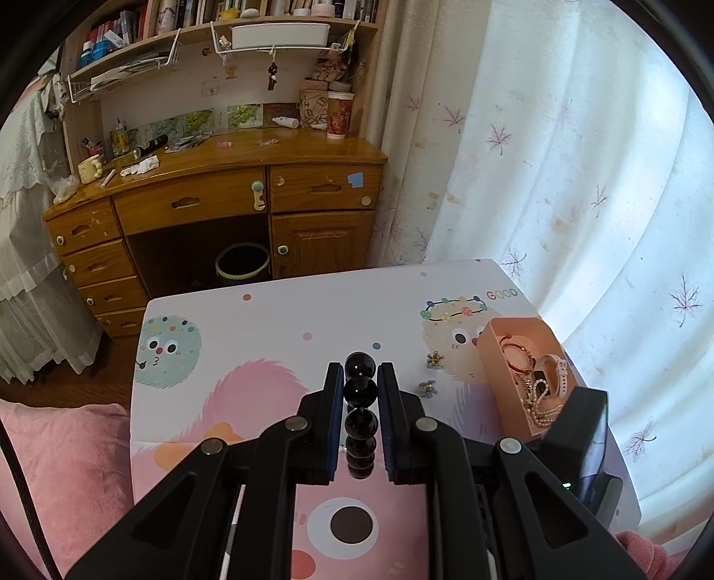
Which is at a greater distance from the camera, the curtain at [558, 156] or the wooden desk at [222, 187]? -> The wooden desk is further.
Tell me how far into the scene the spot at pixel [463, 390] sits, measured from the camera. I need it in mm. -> I'd estimate 322 mm.
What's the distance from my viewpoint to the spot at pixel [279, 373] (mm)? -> 310 mm from the camera.
